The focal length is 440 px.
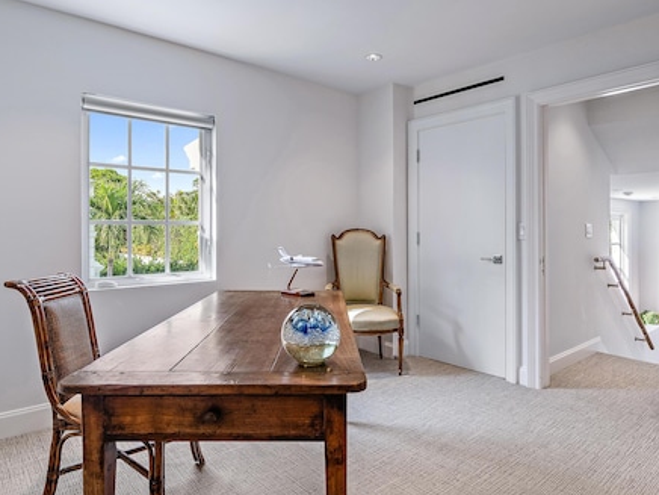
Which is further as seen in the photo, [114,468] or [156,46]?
[156,46]

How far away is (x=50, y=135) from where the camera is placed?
8.34ft

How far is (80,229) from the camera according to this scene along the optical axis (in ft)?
8.77

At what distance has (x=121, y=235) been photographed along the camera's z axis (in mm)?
2952

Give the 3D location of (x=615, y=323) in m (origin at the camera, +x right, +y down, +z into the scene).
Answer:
(2.83, 0.74, 4.48)

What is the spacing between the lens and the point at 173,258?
321 cm

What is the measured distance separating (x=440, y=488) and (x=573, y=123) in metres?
3.33

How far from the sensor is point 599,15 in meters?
2.66

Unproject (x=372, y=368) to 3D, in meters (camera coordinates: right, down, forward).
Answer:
(0.35, 0.97, 3.65)

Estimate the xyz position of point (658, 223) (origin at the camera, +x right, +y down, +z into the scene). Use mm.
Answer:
(4720, -360, 6446)

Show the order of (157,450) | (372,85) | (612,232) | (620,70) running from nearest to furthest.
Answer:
(157,450) → (620,70) → (372,85) → (612,232)

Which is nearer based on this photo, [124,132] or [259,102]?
[124,132]

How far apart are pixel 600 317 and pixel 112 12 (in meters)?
4.68

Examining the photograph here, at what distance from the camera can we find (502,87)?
339cm

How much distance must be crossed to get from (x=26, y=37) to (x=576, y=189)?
424cm

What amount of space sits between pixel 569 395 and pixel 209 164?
9.94 feet

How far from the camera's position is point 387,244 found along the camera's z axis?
3.98m

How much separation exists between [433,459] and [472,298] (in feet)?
5.47

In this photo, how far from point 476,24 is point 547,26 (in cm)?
46

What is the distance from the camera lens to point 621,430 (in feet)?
8.42

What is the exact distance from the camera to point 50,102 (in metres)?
2.53

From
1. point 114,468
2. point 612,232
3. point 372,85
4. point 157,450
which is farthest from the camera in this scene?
point 612,232
